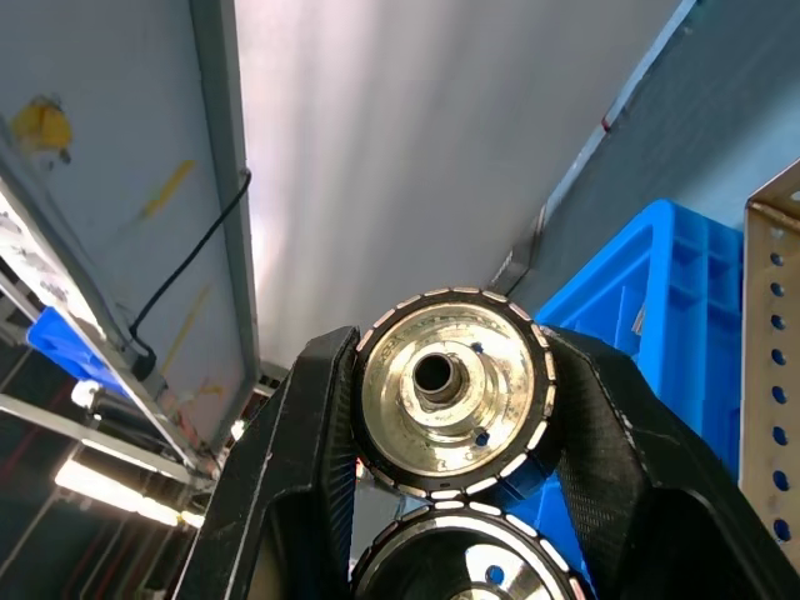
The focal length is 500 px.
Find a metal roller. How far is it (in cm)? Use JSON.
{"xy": [454, 406], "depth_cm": 8.3}
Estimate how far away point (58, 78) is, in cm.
33.5
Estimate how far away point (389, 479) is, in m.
0.082
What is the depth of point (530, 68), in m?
0.527
